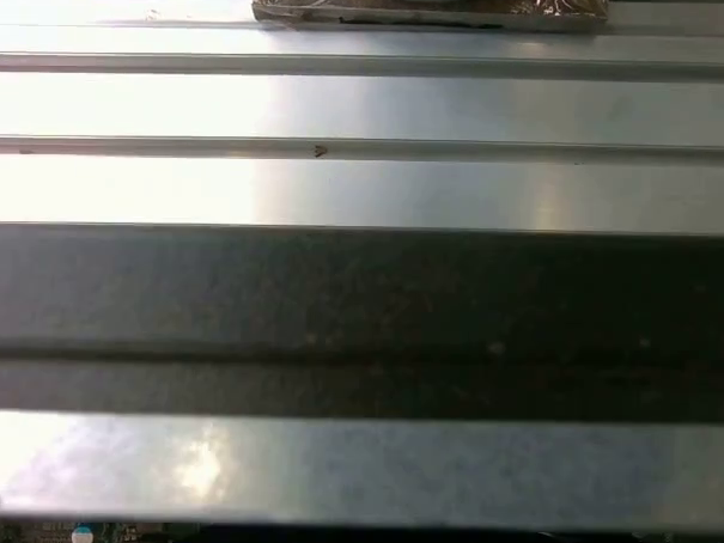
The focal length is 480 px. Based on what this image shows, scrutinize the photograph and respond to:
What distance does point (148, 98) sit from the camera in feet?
0.710

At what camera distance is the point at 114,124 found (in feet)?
0.705

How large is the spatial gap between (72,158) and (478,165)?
18.4 cm

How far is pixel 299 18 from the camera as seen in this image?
0.217m

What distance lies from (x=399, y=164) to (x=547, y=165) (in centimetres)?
6.6

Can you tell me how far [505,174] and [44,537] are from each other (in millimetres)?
232

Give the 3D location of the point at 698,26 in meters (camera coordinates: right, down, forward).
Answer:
(0.154, -0.112, 0.217)

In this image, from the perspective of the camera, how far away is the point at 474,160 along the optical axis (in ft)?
0.705

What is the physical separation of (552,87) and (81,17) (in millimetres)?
220

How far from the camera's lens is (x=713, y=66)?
215 mm

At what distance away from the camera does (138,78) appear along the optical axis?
0.217m

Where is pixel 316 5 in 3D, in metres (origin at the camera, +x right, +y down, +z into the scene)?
(-0.020, -0.118, 0.212)

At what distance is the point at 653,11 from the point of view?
0.716 feet

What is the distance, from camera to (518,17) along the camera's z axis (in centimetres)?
21.1

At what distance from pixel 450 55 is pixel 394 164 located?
5.6cm

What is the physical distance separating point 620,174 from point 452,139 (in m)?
0.076

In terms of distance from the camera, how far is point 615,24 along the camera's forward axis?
0.716ft

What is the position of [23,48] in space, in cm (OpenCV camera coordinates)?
(-15.7, -10.3, 21.9)
